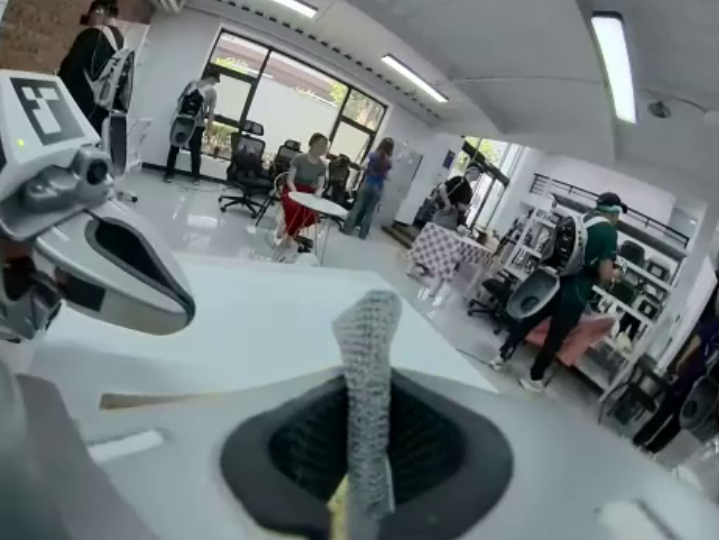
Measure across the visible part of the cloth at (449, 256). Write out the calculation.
Real span ≈ 54.8 cm
Edge pixels: (439, 275), (461, 235)
Span in pixels = sqrt((461 - 439)^2 + (275 - 235)^2) = 46 px
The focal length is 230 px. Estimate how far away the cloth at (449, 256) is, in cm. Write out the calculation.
Depth = focal length * real span / span in pixels = 230 * 54.8 / 46 = 274.0 cm
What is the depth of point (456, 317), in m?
2.661
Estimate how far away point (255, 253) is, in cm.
220.3
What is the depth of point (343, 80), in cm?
401.9
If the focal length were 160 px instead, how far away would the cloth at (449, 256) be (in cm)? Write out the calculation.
Depth = focal length * real span / span in pixels = 160 * 54.8 / 46 = 190.6 cm
